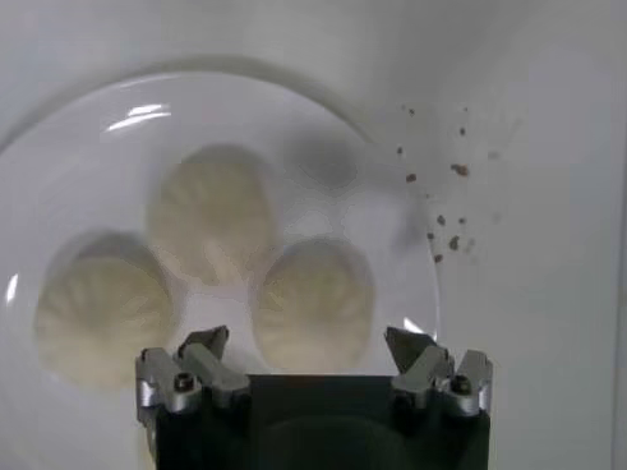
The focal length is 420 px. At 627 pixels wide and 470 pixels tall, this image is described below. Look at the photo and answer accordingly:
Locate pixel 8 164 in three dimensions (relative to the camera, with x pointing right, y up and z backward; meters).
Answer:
(-0.179, 0.042, -0.233)

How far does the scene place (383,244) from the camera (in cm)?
29.7

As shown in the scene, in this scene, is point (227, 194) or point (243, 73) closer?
point (227, 194)

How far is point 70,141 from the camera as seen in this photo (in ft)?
0.804

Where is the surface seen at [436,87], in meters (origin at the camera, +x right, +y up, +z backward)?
(0.092, 0.112, -0.323)

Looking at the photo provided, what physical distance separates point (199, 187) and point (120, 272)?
0.232 ft

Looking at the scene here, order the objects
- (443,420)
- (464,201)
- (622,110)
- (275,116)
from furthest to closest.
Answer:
1. (622,110)
2. (464,201)
3. (275,116)
4. (443,420)

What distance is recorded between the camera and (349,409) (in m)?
0.147

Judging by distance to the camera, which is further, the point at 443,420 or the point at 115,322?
the point at 115,322

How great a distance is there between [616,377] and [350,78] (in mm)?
328

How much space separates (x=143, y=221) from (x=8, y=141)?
99 mm

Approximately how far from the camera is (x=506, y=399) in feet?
1.110

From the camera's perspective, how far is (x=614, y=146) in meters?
0.359

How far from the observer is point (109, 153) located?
10.09 inches

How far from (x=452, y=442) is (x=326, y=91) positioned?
0.790ft

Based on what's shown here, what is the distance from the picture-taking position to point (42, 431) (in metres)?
0.250

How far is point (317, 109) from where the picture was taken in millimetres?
271

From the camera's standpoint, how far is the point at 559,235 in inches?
13.71

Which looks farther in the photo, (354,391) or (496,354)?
(496,354)

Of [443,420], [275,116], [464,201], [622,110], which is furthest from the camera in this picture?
[622,110]

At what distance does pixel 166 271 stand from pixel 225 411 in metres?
0.153

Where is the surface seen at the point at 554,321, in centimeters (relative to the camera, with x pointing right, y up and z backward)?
(19.4, -7.0, -34.7)

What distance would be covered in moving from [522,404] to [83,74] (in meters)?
0.406
